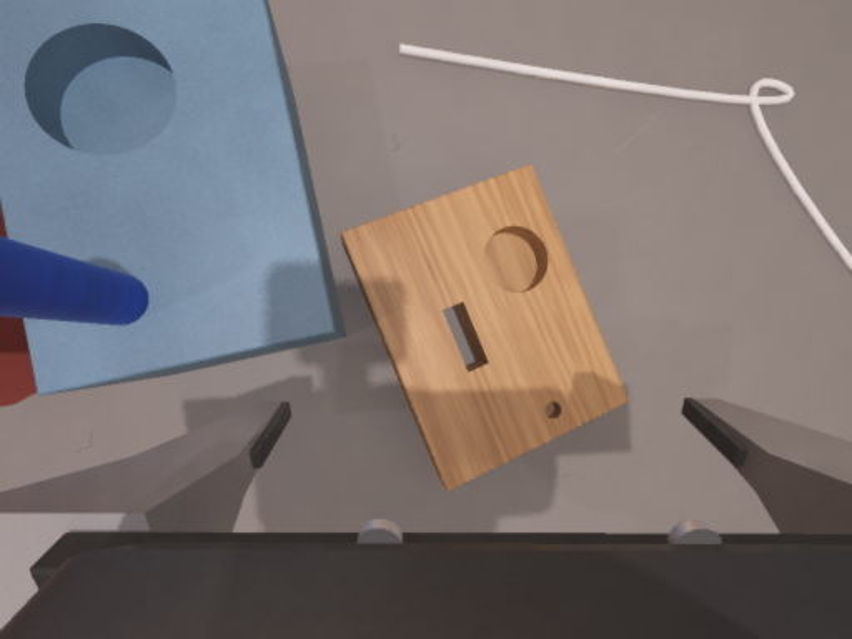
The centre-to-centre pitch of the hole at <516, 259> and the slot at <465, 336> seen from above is 4 cm.
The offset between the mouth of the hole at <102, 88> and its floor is 1 cm.
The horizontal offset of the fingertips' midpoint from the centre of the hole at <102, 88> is 12 cm.
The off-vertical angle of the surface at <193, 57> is 90°.
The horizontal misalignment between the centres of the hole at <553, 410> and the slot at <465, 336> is 4 cm.
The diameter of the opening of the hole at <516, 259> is 3 cm.
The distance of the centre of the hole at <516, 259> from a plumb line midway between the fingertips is 6 cm.
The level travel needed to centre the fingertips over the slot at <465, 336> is 2 cm.
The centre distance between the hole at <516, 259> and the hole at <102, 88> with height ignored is 12 cm.
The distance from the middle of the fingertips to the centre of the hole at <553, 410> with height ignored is 4 cm.
